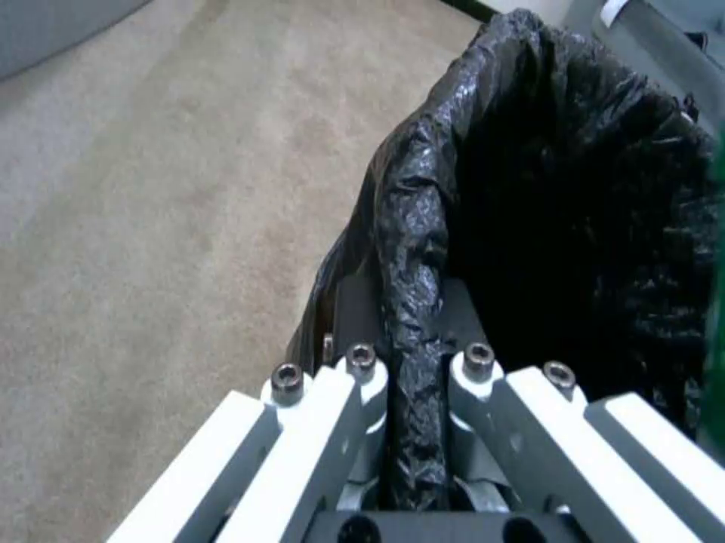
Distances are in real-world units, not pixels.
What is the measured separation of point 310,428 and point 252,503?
0.02 meters

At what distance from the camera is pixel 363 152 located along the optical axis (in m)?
0.76

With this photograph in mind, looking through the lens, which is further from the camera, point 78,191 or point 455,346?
point 78,191

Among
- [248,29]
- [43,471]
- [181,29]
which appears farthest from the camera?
[248,29]

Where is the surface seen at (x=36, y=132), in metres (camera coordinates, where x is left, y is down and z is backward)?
(0.467, -0.148, -0.520)

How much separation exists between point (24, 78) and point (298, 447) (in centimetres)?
75.0

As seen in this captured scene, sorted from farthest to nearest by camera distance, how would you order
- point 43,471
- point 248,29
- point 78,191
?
point 248,29 → point 78,191 → point 43,471

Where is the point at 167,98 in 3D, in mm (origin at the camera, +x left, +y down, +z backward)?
(347, -228, -647)

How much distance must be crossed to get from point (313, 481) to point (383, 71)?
3.303 feet

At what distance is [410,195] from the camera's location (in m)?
0.11

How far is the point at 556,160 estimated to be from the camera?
0.18 metres

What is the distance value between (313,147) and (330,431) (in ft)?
2.23

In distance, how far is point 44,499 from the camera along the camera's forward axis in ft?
1.08

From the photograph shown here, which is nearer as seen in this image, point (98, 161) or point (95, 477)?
point (95, 477)

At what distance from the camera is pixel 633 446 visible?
68 mm

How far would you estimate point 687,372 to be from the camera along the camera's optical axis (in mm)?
188

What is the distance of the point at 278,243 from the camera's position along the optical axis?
1.857 feet

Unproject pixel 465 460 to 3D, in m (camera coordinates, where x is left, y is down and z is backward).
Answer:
(-0.025, 0.035, -0.091)

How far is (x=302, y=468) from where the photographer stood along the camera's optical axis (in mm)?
65

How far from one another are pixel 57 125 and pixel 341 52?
63.2 cm

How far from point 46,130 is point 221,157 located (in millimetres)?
239

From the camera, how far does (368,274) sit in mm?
122

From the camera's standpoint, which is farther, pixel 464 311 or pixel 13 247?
pixel 13 247
